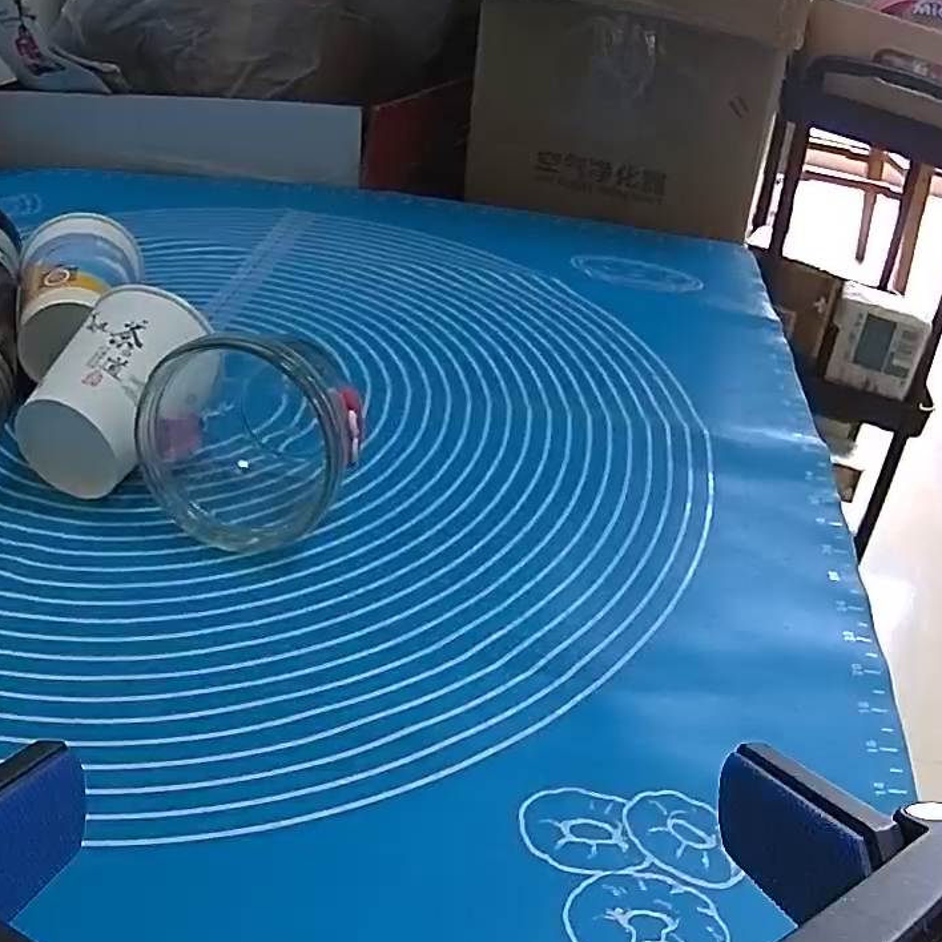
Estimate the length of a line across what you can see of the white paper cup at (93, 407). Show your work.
Actual size ≈ 9.7 cm
Opposite edges: (50, 486), (160, 289)
Apparent size = √((160 − 50)² + (486 − 289)²) = 226 px
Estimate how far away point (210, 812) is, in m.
0.281
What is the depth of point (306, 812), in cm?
28.4
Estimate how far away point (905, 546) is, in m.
1.234
